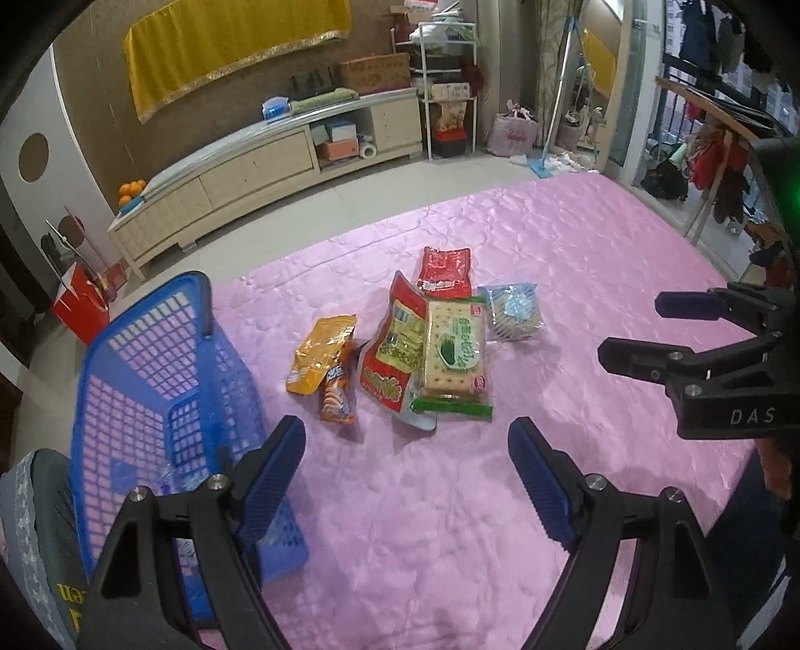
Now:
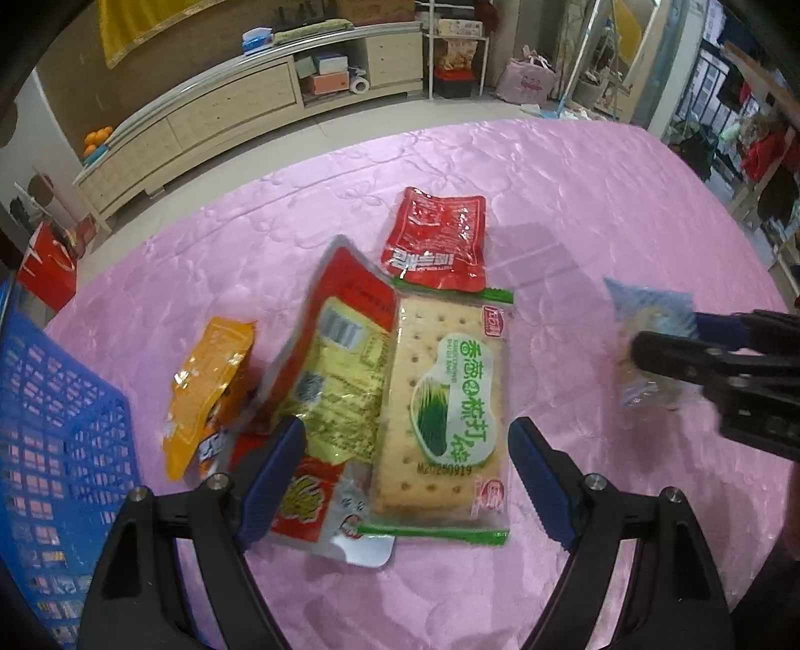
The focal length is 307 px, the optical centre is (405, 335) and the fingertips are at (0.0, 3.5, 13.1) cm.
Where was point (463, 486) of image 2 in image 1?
[465, 379]
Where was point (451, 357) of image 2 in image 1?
[455, 325]
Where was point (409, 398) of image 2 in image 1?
[436, 342]
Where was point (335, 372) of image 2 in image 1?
[402, 332]
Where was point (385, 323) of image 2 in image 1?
[421, 314]
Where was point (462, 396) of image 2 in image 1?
[461, 340]
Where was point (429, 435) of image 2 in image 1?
[446, 356]
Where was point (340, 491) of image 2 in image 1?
[409, 387]
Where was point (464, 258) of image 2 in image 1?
[460, 283]
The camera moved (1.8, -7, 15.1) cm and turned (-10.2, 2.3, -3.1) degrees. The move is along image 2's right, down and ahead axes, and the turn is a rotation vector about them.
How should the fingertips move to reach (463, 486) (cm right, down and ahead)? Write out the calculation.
In image 1: (465, 379)
Lens distortion: too large to triangulate
Depth ≈ 11.7 cm
Right of the camera ≈ 2.5 cm
Down from the camera ≈ 6.4 cm
From the fingertips = (right, down, depth) - fingertips = (2.5, 6.4, 11.7) - (0.0, 3.5, 13.1) = (2.5, 2.9, -1.4) cm
Would the fingertips close on that exact spot? no
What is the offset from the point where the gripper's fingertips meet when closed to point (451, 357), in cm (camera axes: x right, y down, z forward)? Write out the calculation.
In image 1: (455, 325)
Lens distortion: small
Without the rotation = (455, 325) rotated by (10.2, -2.3, 3.1) degrees = (445, 272)
Shift in y = 272 - 357 = -85 px
Pixels from centre = 272 - 335 = -63 px
Depth = (focal length * move down - pixels from centre * move ahead) / shift = (307 * (-7) - (-63) * 15.1) / (-85) = (-2149 - (-951.3)) / (-85) = -1197.7 / (-85) = 14.1 cm
Right of the camera = (x - centre x) * depth / focal length = (451 - 405) * 14.1 / 307 = 2.1 cm
Down from the camera = (y - centre y) * depth / focal length = (357 - 335) * 14.1 / 307 = 1.0 cm
From the fingertips = (right, down, depth) - fingertips = (2.1, 1.0, 14.1) - (0.0, 3.5, 13.1) = (2.1, -2.5, 1.0) cm
Would the fingertips close on that exact spot? no
